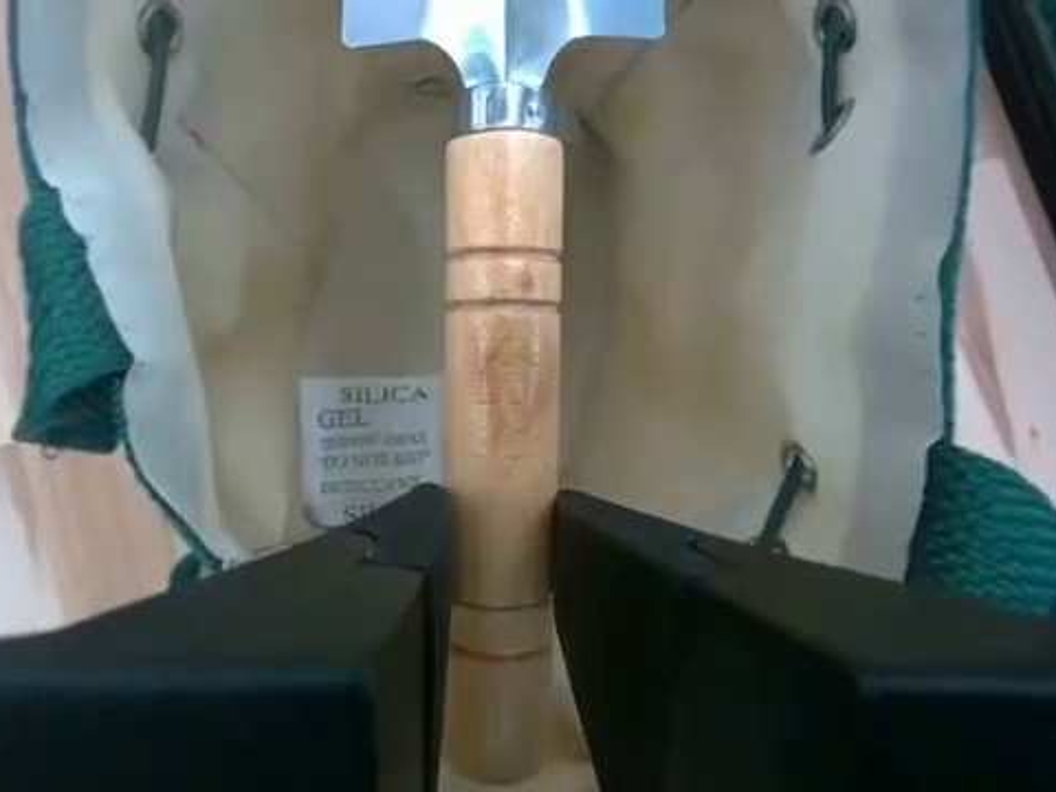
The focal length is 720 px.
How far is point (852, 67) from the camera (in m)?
0.11
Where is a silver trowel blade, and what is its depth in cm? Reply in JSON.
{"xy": [504, 36], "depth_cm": 10.3}
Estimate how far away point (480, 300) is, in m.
0.10
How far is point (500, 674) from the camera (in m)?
0.10
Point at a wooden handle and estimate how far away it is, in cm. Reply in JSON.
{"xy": [504, 163], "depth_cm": 10.1}
